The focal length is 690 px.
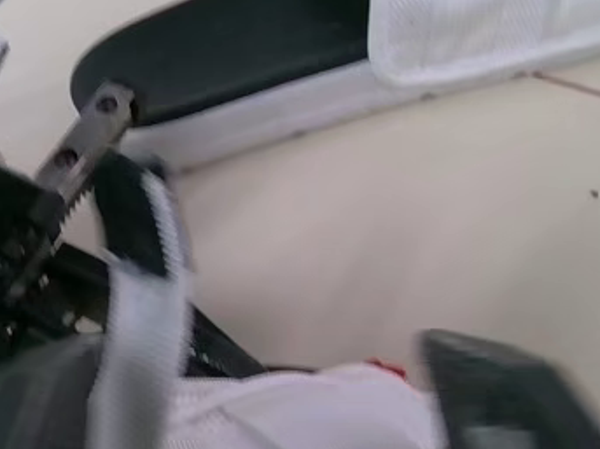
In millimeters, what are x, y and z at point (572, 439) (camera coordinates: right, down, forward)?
(28, 22, 72)

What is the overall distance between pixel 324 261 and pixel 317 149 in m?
0.055

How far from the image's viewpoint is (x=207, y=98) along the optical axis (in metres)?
0.254

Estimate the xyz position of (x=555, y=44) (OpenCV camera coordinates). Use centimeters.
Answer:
(8.9, -6.3, 26.3)

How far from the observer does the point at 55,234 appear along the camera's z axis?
0.506 feet

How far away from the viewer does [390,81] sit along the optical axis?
261 millimetres

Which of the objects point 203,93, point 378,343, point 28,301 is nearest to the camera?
point 28,301

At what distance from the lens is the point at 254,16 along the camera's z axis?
0.929 ft

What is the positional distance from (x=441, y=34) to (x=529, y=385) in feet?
0.633

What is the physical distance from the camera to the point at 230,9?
0.291 metres

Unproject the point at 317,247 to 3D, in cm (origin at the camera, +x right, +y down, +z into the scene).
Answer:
(0.5, 0.8, 22.5)

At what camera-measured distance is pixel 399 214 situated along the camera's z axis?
9.03 inches

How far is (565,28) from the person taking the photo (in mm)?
260

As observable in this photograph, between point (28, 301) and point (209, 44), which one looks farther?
point (209, 44)

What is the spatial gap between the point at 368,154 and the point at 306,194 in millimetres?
27

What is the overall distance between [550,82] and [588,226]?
0.228 ft

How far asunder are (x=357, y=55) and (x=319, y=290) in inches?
3.68

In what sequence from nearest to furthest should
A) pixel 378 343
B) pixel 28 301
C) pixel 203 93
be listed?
pixel 28 301 < pixel 378 343 < pixel 203 93

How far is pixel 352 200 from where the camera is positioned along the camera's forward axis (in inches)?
9.34

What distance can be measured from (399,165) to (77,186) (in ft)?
0.392

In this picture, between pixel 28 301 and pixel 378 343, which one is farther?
pixel 378 343

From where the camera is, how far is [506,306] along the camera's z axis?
0.198 meters
